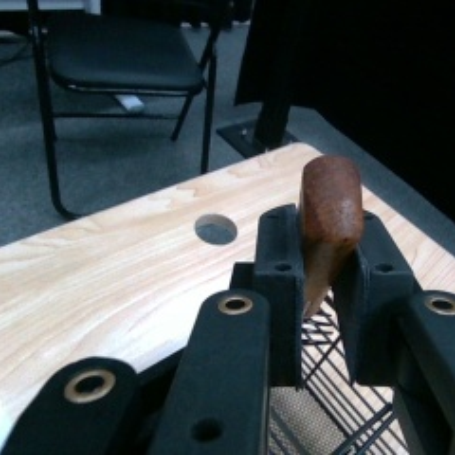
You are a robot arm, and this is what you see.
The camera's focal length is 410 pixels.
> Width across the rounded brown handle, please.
about 0.5 inches
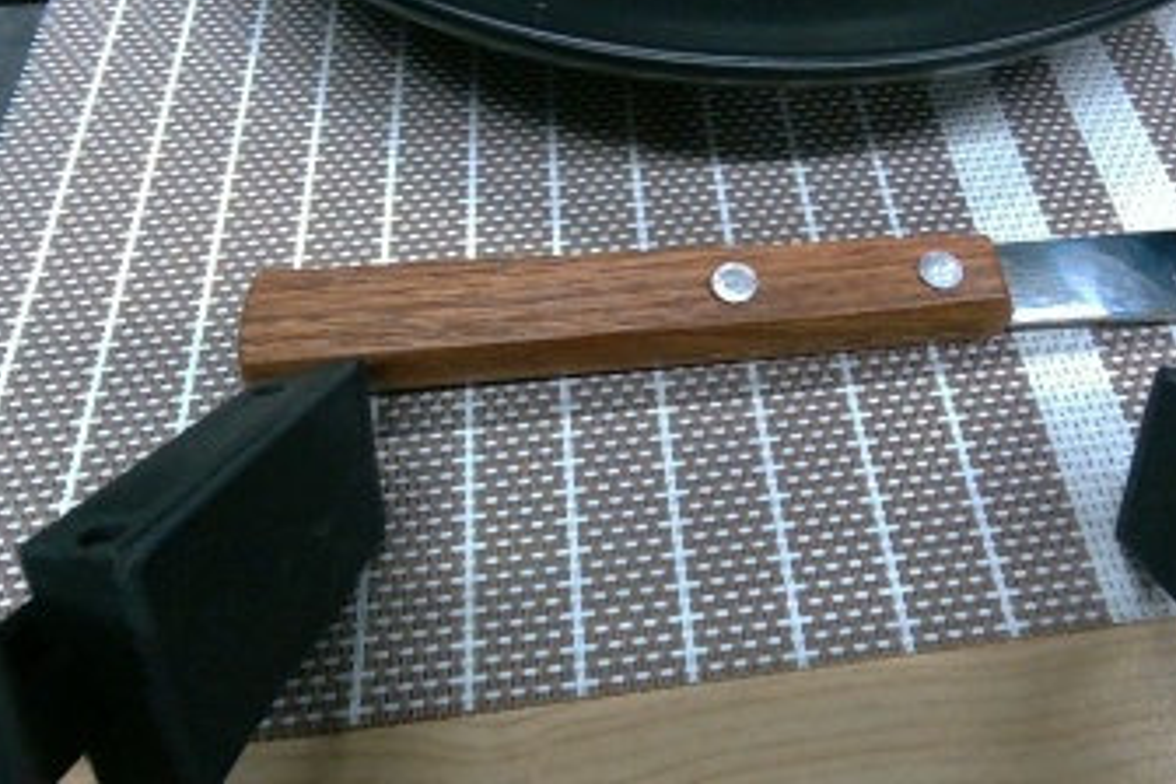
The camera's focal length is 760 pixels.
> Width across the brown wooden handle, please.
about 0.6 inches
